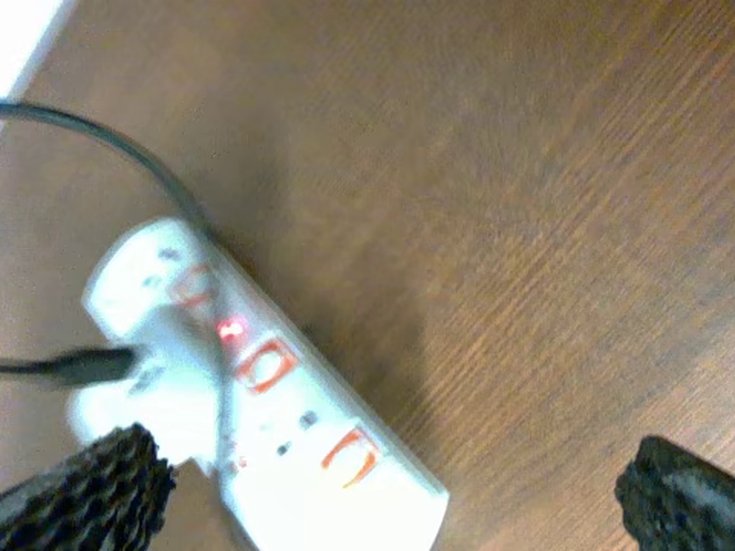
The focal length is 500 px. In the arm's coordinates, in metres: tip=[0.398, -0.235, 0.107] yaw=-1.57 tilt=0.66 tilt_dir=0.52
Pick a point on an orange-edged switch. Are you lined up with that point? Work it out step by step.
Orange-edged switch: at (271, 361)
Where the gripper would land, going straight down: (501, 395)
Offset right in the picture: about -0.093 m
Offset up in the picture: about 0.012 m
Picture right, in the arm's axes = (cos(yaw), sin(yaw)) = (cos(-1.57), sin(-1.57)) = (0.001, -1.000)
Picture up, in the arm's axes = (-sin(yaw), cos(yaw)) = (1.000, 0.001)
Move = offset right * picture right + offset up * picture up = -0.093 * (0.001, -1.000) + 0.012 * (1.000, 0.001) = (0.012, 0.093) m
New position = tip + move = (0.398, -0.235) + (0.012, 0.093) = (0.410, -0.142) m
Length of the move = sqrt(0.012^2 + 0.093^2) = 0.094 m
Lined up (within 0.02 m)? 0.094 >= 0.02, so no
